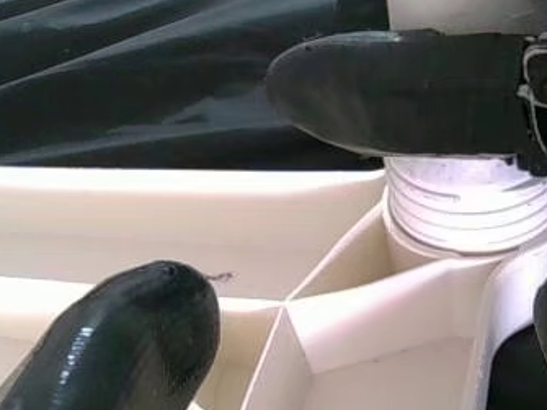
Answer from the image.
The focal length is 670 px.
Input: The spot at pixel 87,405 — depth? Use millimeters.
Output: 63 millimeters
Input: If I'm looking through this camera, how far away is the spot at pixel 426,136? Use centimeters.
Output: 13.6 centimeters
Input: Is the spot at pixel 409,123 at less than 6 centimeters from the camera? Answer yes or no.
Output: No
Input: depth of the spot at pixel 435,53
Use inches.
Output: 5.0 inches
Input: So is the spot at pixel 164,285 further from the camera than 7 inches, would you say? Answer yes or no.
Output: No
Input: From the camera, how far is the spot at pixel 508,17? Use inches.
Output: 5.3 inches
